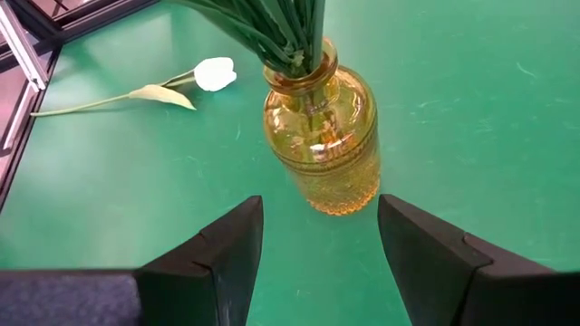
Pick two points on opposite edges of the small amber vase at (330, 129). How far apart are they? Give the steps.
True size ≈ 5.7 cm
Endpoints: (278, 155), (375, 108)
Size in pixels = √((375 − 278)² + (155 − 108)²) = 108 px
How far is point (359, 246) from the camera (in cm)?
20.8
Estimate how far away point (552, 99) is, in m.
0.214
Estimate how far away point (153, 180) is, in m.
0.294
